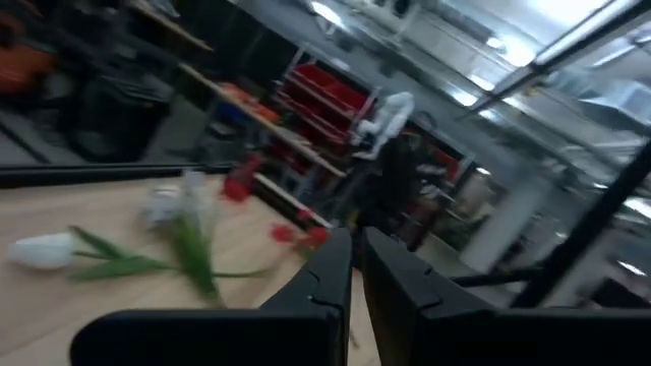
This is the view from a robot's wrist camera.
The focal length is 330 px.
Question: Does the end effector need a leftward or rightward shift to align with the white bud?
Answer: left

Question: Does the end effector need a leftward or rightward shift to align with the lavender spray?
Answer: left

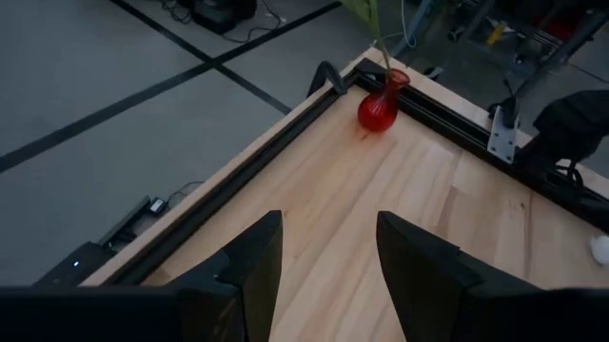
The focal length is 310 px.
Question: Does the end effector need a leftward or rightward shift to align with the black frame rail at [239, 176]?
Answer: left

